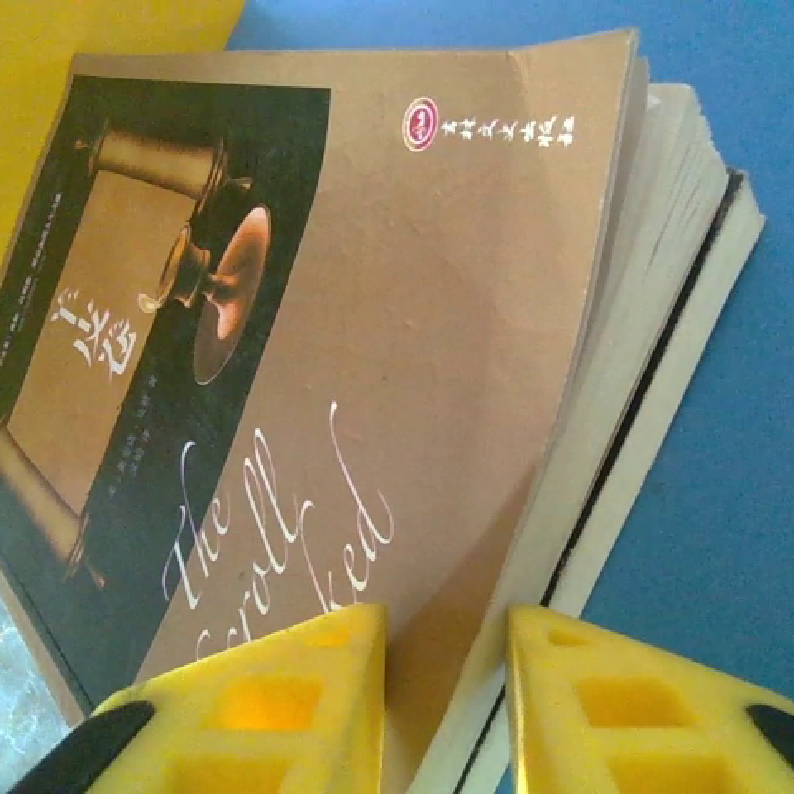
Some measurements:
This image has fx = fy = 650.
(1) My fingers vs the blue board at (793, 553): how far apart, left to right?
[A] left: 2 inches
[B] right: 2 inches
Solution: [B] right: 2 inches
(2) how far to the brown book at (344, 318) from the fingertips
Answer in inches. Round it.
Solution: 2 inches
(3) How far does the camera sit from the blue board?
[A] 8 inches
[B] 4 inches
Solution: [B] 4 inches
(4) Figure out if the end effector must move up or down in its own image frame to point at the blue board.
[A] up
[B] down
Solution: [A] up
